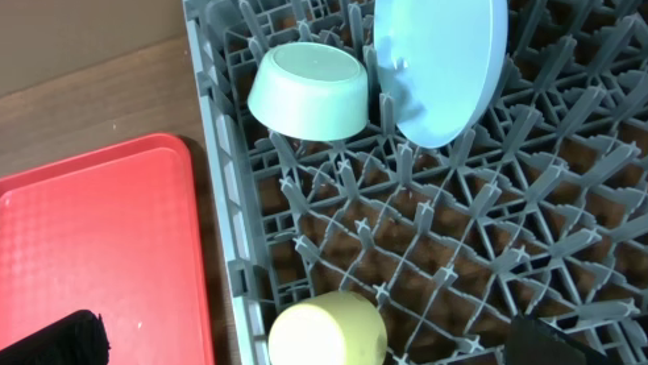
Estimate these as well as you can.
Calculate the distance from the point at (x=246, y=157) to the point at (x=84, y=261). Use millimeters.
roughly 224 mm

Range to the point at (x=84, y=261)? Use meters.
That's 0.472 m.

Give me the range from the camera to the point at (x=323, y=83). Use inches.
Close to 14.3 in.

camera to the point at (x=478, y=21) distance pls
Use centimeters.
The point at (x=478, y=21) sits about 30.1 cm away.

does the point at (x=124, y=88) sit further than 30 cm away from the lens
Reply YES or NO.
YES

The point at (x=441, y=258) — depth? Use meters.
Estimated at 0.408 m.

